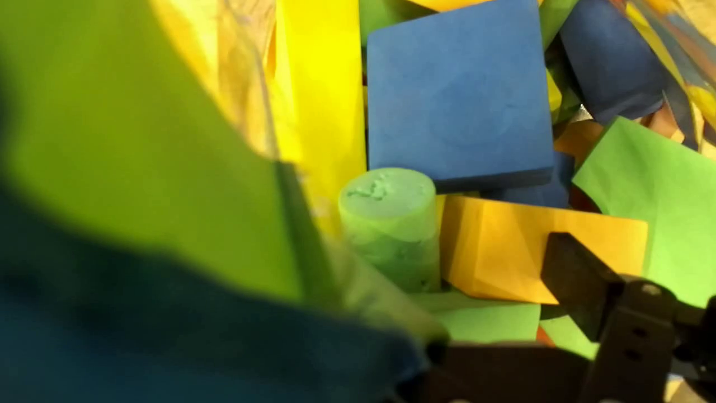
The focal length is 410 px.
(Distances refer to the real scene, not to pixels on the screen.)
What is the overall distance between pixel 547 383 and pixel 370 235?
0.08 metres

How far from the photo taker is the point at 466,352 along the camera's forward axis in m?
0.09

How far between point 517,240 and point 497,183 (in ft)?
0.10

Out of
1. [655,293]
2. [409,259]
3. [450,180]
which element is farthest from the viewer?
[450,180]

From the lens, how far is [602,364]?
7.9 cm

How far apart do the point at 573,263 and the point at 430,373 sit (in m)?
0.09

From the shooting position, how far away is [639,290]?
0.11 m

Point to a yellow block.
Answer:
(325, 83)

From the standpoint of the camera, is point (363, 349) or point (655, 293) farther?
point (655, 293)

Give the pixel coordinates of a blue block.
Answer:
(458,94)

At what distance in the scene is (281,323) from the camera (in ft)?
0.34

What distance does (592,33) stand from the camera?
24.7 centimetres

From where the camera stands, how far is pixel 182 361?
85mm

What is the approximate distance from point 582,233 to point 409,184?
0.07 meters

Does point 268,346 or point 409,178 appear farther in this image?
point 409,178

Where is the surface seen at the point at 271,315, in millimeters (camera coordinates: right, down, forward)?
(-23, 30, 107)

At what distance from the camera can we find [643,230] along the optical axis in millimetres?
172

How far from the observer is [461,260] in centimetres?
16.8

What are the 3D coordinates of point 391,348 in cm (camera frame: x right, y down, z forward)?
(0.7, 3.0, 8.4)

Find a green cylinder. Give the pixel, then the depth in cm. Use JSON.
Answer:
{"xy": [392, 229], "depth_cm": 15.4}

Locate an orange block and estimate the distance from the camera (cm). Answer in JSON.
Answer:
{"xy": [503, 247], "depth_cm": 16.1}
